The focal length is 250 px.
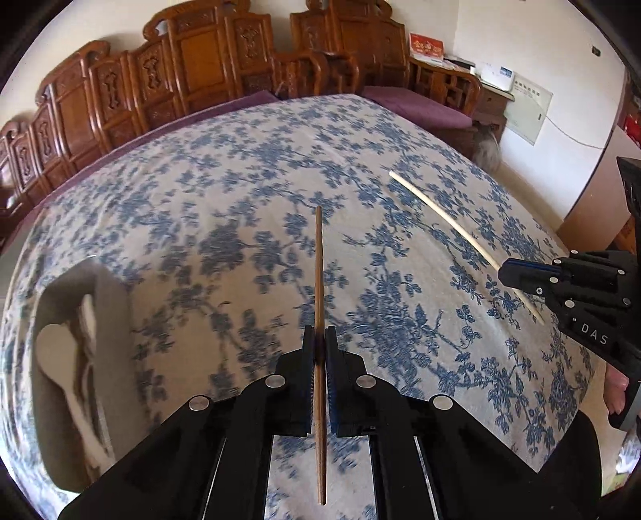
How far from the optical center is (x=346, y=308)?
0.640 feet

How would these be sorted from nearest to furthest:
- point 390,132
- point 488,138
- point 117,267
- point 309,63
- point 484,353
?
point 484,353
point 117,267
point 390,132
point 309,63
point 488,138

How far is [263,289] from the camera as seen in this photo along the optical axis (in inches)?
8.06

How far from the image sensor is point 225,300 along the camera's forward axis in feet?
0.649

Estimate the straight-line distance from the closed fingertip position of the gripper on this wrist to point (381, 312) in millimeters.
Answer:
79

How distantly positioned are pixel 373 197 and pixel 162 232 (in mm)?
256

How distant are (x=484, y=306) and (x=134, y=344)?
323 mm

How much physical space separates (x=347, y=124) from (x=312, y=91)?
375 millimetres

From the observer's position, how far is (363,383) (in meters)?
0.079

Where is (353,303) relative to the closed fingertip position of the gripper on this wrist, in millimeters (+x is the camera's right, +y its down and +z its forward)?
(28, -9, 67)

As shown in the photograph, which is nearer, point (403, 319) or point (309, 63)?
point (403, 319)

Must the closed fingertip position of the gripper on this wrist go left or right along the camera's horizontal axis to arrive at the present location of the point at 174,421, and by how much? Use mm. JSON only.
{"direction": "left", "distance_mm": 44}

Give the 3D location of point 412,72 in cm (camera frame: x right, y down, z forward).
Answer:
(54.9, -118.8, 102.7)

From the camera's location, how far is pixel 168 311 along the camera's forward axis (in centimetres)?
19.0

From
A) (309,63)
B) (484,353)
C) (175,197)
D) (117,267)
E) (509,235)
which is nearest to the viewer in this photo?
(484,353)

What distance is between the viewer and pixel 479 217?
0.266 m

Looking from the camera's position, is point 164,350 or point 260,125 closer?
point 164,350

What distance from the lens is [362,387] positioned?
0.077 m

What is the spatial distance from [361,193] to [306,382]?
24.6cm

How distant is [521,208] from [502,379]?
0.949 ft

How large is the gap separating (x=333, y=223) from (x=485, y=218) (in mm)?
204

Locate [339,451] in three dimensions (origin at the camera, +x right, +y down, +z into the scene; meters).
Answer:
(0.013, 0.119, 0.131)

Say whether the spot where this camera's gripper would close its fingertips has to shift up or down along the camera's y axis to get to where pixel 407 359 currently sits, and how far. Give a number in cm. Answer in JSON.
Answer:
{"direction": "down", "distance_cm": 3.1}

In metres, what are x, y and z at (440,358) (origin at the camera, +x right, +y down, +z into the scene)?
(0.095, 0.068, 0.168)

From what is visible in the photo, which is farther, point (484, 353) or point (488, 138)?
point (488, 138)

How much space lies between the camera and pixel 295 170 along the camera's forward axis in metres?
0.309

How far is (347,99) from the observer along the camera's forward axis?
53.2 centimetres
